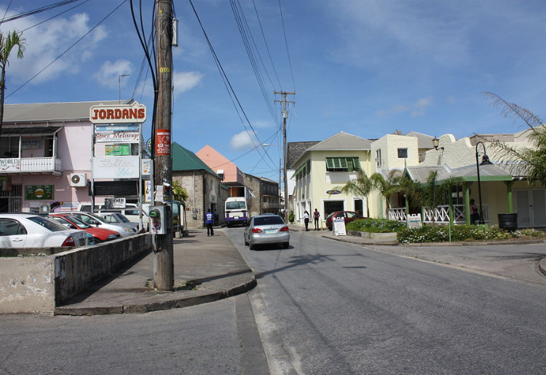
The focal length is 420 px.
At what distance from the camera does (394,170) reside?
94.2 ft

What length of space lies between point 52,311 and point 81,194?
25.8 m

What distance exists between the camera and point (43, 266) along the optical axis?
21.0ft

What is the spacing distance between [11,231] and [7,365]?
586cm

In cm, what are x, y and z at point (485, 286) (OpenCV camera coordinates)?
(418, 195, 833)

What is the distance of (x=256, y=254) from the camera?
16.0 meters

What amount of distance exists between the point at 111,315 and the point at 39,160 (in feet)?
85.2

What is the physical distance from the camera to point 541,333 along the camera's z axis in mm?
5145

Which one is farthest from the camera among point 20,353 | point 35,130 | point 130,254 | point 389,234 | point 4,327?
point 35,130

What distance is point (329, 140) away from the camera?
36.5 metres

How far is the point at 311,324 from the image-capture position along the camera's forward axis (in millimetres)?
5895

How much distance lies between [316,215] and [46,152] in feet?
65.6

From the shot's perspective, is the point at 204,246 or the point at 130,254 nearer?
the point at 130,254

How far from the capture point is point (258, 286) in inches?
362

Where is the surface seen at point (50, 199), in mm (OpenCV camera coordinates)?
(-15683, 873, 29812)

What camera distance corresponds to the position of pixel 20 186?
29938 mm

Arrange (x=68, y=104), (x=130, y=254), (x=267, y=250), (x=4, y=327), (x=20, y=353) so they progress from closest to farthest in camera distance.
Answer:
(x=20, y=353) → (x=4, y=327) → (x=130, y=254) → (x=267, y=250) → (x=68, y=104)

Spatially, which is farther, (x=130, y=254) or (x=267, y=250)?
(x=267, y=250)

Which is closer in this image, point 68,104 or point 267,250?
point 267,250

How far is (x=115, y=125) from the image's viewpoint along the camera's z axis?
18547 millimetres

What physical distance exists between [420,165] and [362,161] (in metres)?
8.14

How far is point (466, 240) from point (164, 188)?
14.1 metres

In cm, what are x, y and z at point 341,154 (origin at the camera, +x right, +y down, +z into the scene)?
(568, -273, 3525)
